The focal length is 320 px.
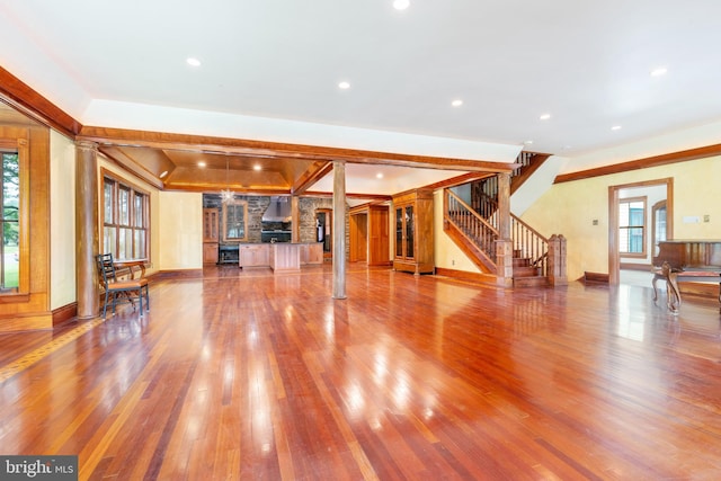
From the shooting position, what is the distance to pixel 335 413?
195 cm

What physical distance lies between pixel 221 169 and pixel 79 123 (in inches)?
248

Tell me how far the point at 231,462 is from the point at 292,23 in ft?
10.6

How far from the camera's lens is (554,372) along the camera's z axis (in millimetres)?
2547

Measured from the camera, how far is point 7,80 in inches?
115

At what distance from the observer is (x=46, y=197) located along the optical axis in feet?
12.7

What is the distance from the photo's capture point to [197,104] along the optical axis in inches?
174

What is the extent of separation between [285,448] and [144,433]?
0.82 meters

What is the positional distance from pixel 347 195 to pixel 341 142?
5.14 meters

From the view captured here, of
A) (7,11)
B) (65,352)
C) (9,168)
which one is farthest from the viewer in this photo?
(9,168)

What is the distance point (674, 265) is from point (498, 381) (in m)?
4.07

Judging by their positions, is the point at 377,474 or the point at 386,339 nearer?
the point at 377,474

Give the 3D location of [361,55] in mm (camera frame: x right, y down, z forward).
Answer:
(6, -1925, 3320)

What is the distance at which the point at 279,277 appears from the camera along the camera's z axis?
8.60m

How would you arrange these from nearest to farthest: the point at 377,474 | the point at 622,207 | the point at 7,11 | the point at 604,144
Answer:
the point at 377,474, the point at 7,11, the point at 604,144, the point at 622,207

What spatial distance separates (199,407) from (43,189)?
3.77m

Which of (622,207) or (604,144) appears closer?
(604,144)

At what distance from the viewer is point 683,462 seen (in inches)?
59.7

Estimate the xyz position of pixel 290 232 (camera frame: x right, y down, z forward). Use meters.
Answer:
(-2.97, -0.33, 13.45)

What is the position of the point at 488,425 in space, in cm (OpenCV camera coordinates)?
(73, 106, 183)

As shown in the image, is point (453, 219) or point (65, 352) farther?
point (453, 219)

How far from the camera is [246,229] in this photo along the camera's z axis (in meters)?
12.7

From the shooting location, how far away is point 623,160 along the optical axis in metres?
7.02
